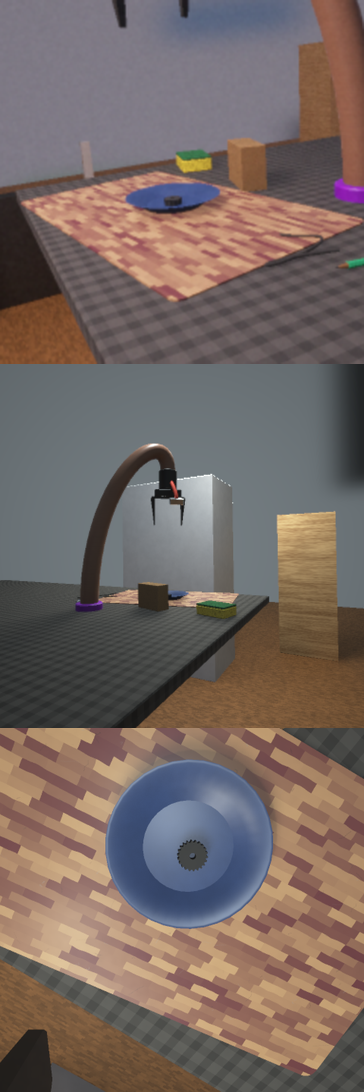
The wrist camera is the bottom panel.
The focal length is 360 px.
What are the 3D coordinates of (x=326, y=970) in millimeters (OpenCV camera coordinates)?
(166, 70, 423)

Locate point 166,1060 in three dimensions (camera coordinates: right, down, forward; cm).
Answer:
(-6.2, 59.6, 142.8)

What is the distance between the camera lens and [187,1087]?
1.474 m

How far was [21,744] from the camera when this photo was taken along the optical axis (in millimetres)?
333

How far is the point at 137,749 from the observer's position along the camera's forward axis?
13.40 inches

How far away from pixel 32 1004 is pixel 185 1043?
3.460 ft

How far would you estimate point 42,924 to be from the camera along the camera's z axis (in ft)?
1.266

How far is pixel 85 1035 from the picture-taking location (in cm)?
137.3

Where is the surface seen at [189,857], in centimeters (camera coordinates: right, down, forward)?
(0.8, -5.4, 36.9)

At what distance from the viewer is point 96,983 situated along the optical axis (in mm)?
410

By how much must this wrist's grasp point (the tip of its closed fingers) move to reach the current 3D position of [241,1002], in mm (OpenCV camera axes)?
(48, 73, 338)

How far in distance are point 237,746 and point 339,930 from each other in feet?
0.737

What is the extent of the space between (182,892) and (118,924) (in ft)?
0.258

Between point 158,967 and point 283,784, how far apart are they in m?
0.232

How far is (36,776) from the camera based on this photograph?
13.45 inches

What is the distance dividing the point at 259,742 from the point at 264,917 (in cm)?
17.6

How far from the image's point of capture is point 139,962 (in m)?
0.406

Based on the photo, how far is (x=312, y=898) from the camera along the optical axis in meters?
0.395

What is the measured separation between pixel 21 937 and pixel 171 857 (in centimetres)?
18.7
